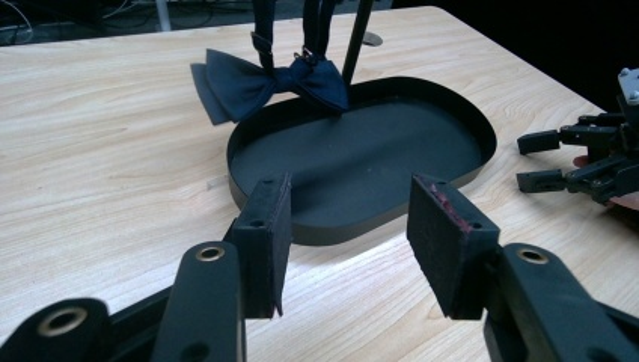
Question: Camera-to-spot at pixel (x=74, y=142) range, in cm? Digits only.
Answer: 29.3

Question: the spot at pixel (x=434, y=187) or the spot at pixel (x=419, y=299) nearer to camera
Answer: spot at pixel (x=434, y=187)

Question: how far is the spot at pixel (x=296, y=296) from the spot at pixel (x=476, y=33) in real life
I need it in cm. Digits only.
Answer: 60.8

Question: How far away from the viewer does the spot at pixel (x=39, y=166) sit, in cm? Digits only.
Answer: 27.1

